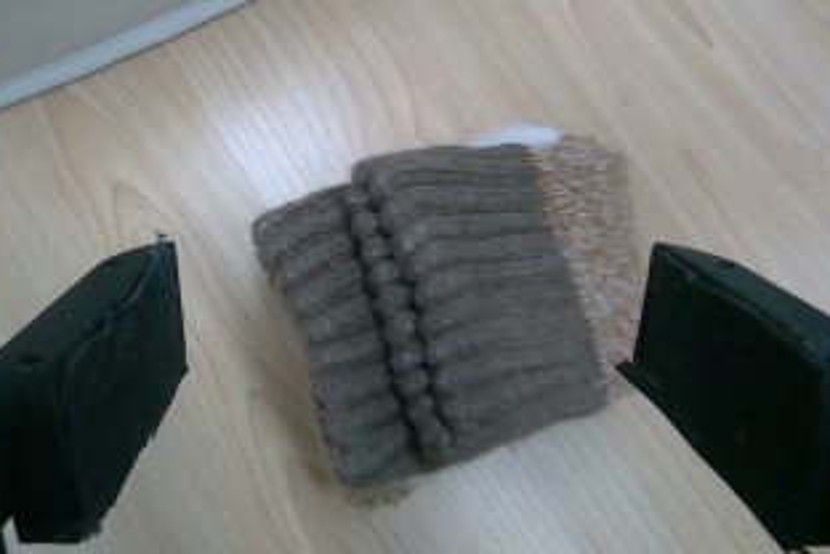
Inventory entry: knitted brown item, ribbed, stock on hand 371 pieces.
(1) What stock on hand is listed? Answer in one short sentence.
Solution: The listed stock on hand is 371 pieces.
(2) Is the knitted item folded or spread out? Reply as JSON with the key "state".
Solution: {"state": "folded"}
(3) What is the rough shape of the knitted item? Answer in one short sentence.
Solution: The knitted item is roughly rectangular.
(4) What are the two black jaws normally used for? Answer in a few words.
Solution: gripping and picking up objects
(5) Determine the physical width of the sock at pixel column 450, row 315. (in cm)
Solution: Best guess: 8.0 cm.
